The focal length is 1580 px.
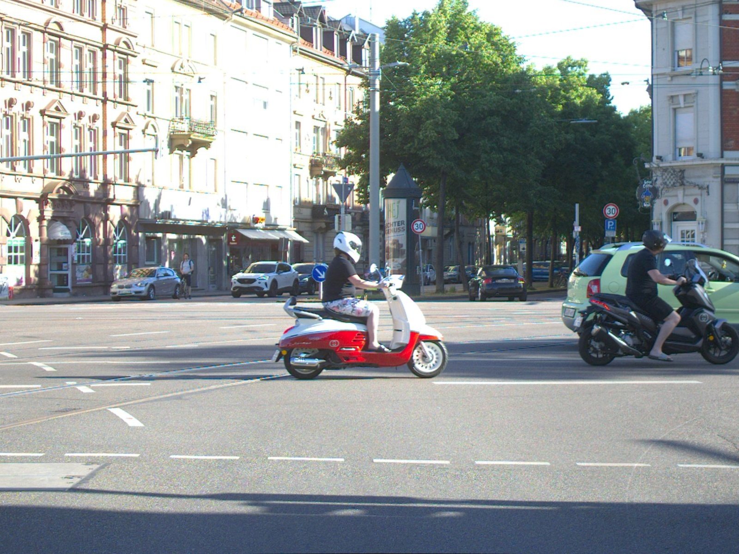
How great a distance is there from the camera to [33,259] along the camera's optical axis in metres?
66.6

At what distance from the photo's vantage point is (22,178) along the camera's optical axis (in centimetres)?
6512

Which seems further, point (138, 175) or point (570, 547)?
point (138, 175)

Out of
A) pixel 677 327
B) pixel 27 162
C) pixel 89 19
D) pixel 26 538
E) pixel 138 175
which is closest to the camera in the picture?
pixel 26 538

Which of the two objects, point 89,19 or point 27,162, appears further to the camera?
point 89,19

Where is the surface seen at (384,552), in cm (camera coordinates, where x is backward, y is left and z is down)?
(-783, -8, 135)

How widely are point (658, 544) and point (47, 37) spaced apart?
2438 inches

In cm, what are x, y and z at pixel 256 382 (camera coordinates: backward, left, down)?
(-1696, 121, 112)

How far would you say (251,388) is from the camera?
53.3 ft

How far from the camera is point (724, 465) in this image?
11086 millimetres

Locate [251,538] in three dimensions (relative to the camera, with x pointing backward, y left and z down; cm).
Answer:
(-809, 60, 133)

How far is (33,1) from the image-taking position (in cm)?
6575

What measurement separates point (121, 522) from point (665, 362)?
41.2 feet

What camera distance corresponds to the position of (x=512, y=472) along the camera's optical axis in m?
10.6

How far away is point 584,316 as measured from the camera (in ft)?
62.9

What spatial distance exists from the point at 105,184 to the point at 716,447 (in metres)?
62.2

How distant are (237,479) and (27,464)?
1.54m

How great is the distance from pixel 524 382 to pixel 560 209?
2474 inches

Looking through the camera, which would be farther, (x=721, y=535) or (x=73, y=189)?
(x=73, y=189)

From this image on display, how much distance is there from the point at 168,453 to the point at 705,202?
162ft

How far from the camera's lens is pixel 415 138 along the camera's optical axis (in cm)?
6800

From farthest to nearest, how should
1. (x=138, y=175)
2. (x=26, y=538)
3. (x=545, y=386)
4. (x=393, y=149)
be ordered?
(x=138, y=175)
(x=393, y=149)
(x=545, y=386)
(x=26, y=538)

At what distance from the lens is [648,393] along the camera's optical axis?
1613cm
